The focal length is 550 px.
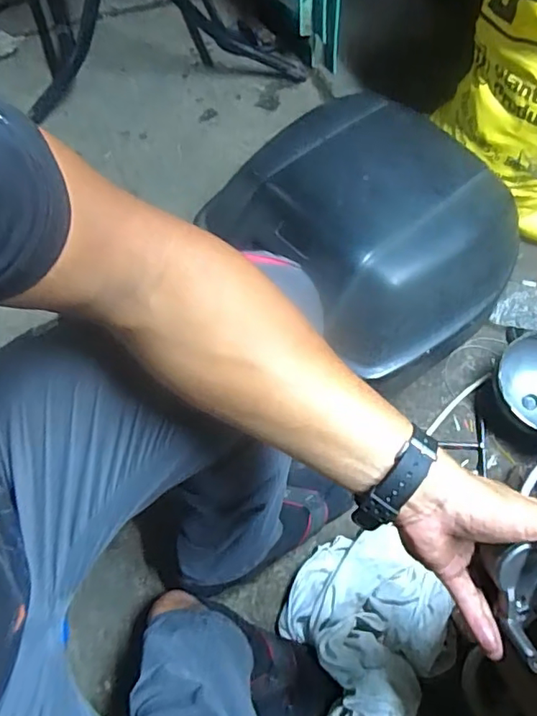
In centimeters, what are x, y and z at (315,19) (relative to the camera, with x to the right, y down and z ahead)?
(10.6, -69.7, 112.2)

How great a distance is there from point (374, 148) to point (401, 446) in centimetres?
46.0

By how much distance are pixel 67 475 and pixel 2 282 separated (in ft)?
0.770

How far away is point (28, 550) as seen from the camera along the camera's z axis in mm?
460

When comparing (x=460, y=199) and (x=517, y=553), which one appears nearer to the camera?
(x=517, y=553)

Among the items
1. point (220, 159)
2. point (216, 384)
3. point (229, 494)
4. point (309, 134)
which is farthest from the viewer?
point (220, 159)

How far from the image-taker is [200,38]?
1.264m

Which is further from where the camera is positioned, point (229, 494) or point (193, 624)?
point (193, 624)

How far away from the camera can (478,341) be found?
35.37 inches

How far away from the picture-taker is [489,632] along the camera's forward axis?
0.387m

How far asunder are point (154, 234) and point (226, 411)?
12.1 cm

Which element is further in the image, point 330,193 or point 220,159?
point 220,159

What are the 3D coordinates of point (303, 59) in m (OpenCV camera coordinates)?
(0.085, -0.658, 1.207)

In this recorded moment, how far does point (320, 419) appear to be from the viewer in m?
0.363

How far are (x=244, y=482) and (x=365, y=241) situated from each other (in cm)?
30.3

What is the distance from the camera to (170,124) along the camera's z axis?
119.4 cm

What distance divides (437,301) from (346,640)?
1.418ft

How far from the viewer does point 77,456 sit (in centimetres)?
47.2

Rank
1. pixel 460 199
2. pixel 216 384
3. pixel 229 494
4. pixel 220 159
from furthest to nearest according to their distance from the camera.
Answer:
pixel 220 159
pixel 460 199
pixel 229 494
pixel 216 384

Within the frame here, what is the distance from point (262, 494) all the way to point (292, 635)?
27.1 centimetres

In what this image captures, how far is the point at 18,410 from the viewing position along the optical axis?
0.457m

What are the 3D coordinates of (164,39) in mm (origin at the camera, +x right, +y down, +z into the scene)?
(-219, -720, 1294)

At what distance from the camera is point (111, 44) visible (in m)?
1.331
